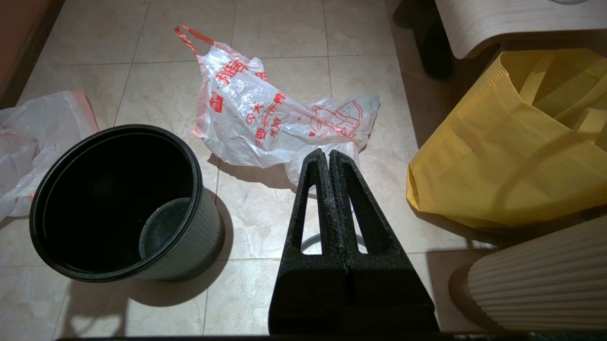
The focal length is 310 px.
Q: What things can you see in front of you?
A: Black-rimmed bin, plastic bags, yellow bag, ribbed container, tiled floor
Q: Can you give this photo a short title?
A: Gripper Above a Tiled Floor
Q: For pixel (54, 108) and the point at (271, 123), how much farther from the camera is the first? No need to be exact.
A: Close to 22 centimetres.
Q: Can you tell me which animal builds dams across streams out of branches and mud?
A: Beavers build dams across streams with branches and mud.
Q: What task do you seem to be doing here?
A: Possibly picking up plastic bags
